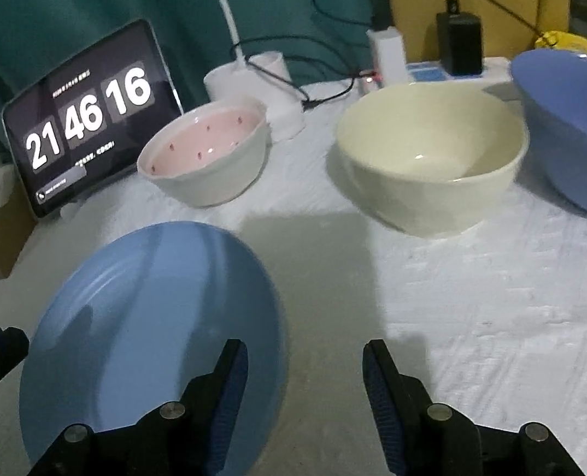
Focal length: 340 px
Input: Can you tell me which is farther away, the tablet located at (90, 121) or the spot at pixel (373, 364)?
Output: The tablet located at (90, 121)
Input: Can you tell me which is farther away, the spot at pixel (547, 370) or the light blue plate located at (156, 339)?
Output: The light blue plate located at (156, 339)
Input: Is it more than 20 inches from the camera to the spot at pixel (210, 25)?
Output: Nope
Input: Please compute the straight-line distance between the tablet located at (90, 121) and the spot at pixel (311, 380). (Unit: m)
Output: 0.381 metres
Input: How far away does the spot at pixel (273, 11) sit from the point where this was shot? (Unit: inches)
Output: 12.4 inches
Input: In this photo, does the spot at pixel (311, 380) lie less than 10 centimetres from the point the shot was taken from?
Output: Nope
